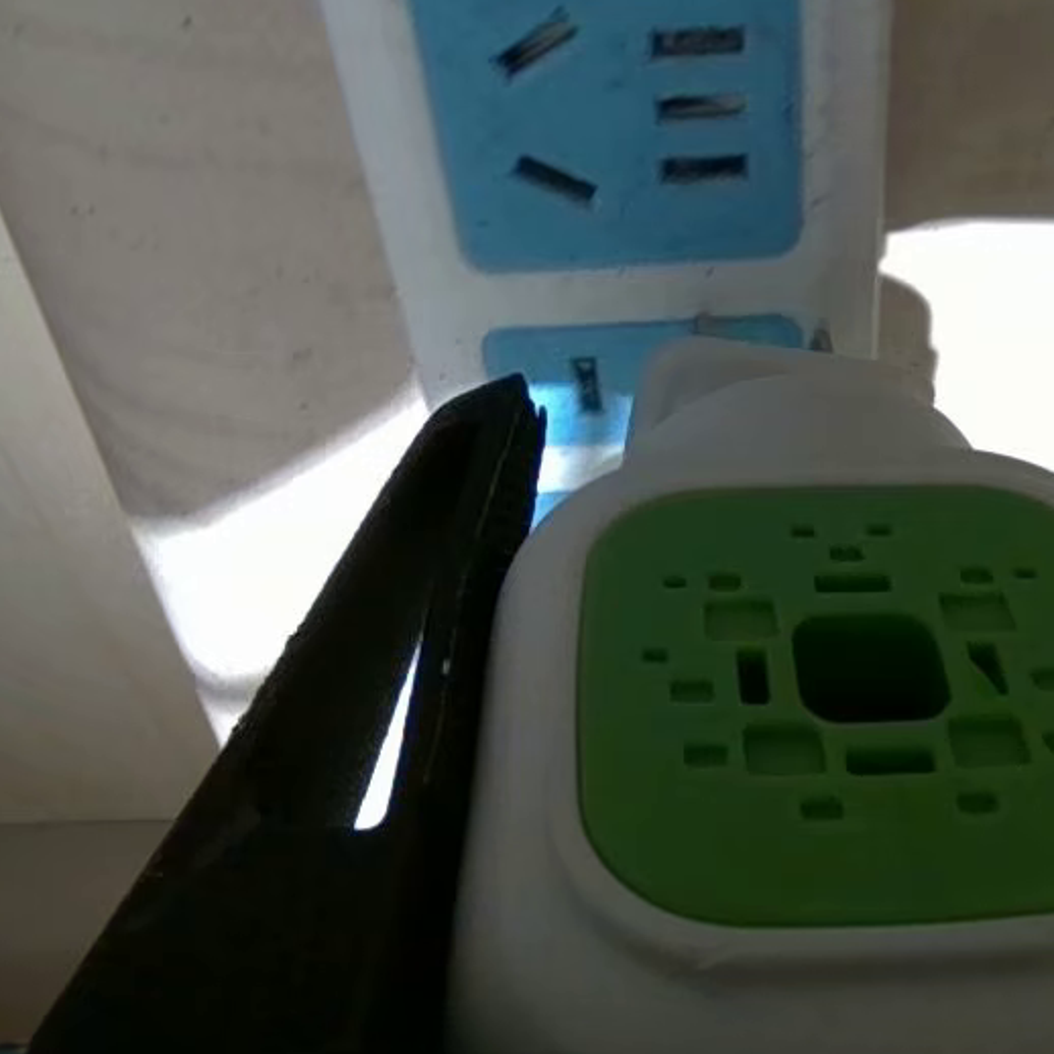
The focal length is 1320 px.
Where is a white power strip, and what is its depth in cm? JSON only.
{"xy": [593, 66], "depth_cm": 12.4}
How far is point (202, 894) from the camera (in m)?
0.073
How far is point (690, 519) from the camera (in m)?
0.092
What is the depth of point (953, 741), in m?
0.080
